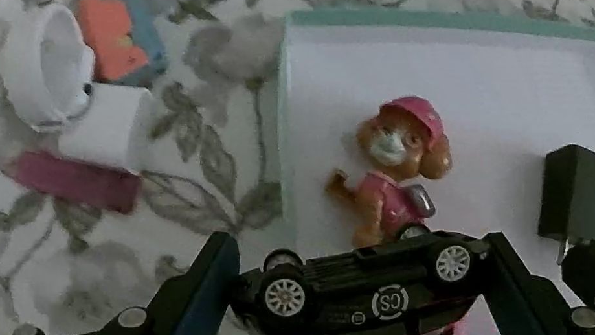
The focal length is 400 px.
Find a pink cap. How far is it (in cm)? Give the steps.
Position in the image: (415, 106)
Edges: (396, 99), (442, 135)
Apparent size = √((442 − 396)² + (135 − 99)²) = 58 px
Real size ≈ 2.8 cm
Depth = focal length × real size ÷ apparent size = 400 × 2.8 ÷ 58 = 19.3 cm
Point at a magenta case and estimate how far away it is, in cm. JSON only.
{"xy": [91, 185], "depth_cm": 17.4}
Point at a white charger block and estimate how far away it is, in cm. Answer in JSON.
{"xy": [109, 135], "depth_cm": 16.8}
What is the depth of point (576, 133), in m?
0.240
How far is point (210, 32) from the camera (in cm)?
22.2
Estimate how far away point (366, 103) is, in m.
0.219
